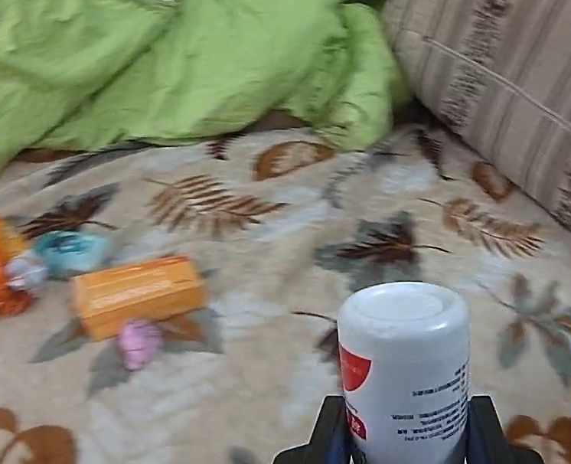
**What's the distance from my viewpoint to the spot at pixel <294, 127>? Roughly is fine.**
31 in

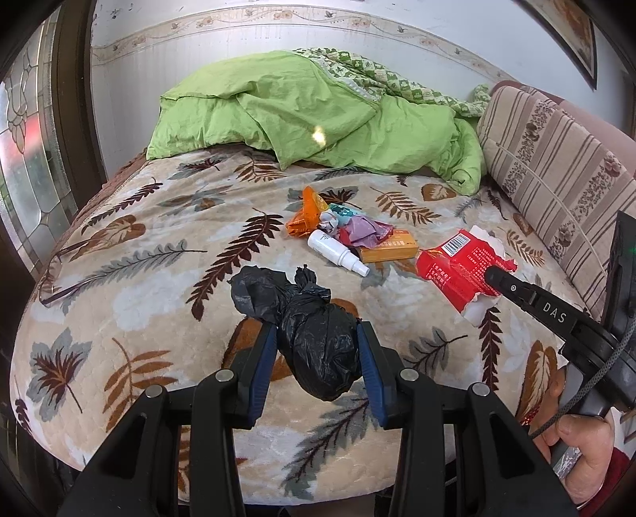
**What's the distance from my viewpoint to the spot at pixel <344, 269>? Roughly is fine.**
14 in

